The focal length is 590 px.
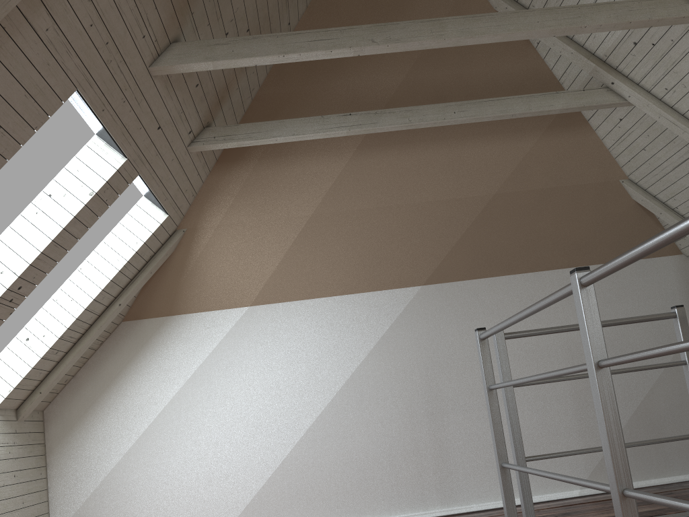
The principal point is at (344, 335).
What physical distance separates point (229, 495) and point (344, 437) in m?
0.70

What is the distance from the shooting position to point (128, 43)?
1.90 m

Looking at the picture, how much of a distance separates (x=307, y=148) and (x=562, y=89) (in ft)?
4.39

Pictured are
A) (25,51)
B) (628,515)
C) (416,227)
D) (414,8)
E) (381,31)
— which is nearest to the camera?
(628,515)

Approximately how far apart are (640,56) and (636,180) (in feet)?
2.71

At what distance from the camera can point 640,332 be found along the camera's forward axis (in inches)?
136

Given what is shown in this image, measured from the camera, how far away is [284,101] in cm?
290

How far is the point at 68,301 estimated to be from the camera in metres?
2.87

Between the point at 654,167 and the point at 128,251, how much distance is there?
8.93 feet

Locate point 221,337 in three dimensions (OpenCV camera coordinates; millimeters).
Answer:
(-701, 12, 3362)

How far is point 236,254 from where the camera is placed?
10.6ft

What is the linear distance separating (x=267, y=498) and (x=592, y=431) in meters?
1.87

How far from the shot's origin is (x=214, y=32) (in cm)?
225

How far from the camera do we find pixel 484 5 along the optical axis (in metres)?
2.80

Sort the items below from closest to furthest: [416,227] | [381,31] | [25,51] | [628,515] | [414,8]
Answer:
[628,515] < [25,51] < [381,31] < [414,8] < [416,227]

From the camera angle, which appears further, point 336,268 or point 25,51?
point 336,268

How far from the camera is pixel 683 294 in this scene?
3508 mm

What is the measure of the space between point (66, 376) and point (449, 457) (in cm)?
215

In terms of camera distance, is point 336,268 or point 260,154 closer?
point 260,154

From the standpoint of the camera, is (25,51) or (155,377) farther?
(155,377)

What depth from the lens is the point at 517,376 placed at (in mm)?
3395

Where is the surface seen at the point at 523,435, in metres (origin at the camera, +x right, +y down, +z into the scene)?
(1.01, 0.56, 3.35)

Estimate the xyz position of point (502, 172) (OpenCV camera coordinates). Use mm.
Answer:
(854, -877, 3189)
